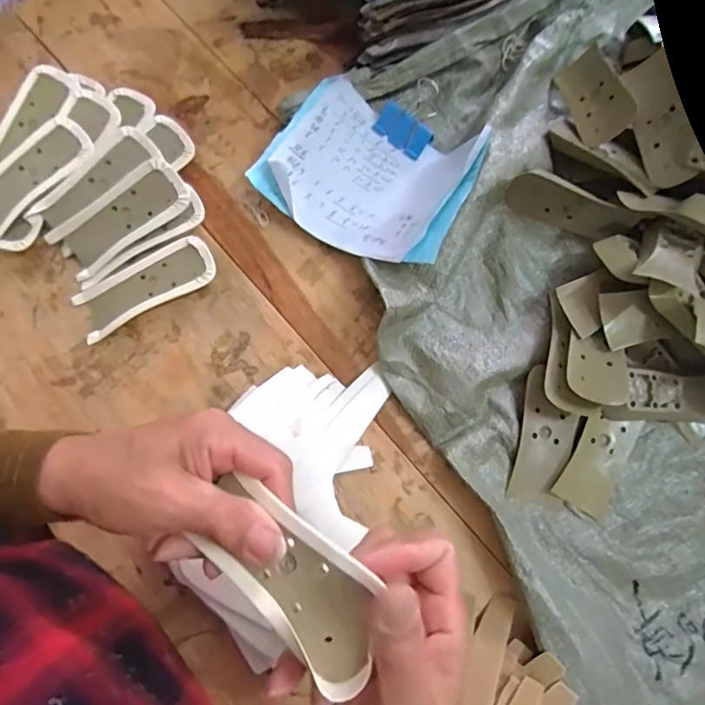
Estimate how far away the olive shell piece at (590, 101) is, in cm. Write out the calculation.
Edge pixels: (569, 64), (619, 135)
Actual size ≈ 7.6 cm
Apparent size = sqrt((619 - 569)^2 + (135 - 64)^2) = 87 px
Focal length ≈ 480 px
Depth = focal length * actual size / apparent size = 480 * 7.6 / 87 = 41.9 cm
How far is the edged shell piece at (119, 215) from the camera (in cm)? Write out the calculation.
Edge pixels: (72, 253), (180, 177)
Actual size ≈ 10.9 cm
Apparent size = sqrt((180 - 72)^2 + (253 - 177)^2) = 132 px
Depth = focal length * actual size / apparent size = 480 * 10.9 / 132 = 39.6 cm
